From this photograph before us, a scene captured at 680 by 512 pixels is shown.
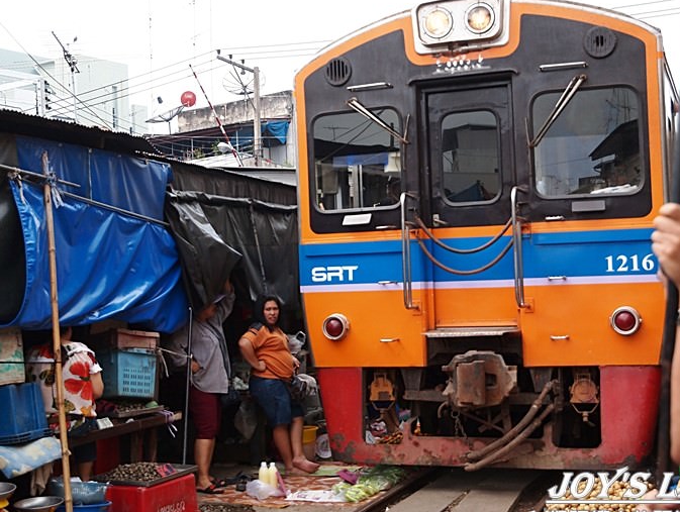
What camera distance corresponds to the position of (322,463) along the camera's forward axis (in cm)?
885

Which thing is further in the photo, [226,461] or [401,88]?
[226,461]

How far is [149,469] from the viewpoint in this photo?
6583 millimetres

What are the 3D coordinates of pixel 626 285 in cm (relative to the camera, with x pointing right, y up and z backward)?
(200, -20, -628)

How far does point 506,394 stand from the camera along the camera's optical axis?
630 centimetres

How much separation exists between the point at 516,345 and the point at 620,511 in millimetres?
1706

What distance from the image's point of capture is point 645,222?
6.30 m

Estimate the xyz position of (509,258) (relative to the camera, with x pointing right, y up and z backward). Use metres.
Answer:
(1.24, -0.01, -6.61)

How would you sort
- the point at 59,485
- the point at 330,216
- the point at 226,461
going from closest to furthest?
the point at 59,485
the point at 330,216
the point at 226,461

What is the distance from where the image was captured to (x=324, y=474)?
8205 millimetres

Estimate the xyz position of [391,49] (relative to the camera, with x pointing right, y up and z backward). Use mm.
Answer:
(399, 1596, -6995)

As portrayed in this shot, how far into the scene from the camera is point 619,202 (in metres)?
6.36

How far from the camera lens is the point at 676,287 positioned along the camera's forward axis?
253 cm

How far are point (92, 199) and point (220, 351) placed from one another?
1.87m

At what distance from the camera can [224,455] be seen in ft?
29.5

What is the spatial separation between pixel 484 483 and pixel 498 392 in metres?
1.24

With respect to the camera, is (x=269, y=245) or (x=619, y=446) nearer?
(x=619, y=446)

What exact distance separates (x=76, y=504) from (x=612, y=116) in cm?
452

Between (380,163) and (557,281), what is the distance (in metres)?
1.65

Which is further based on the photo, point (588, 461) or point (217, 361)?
point (217, 361)

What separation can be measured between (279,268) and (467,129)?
3.33m

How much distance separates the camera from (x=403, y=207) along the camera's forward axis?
21.7 ft

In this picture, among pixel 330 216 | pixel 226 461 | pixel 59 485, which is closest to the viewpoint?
pixel 59 485
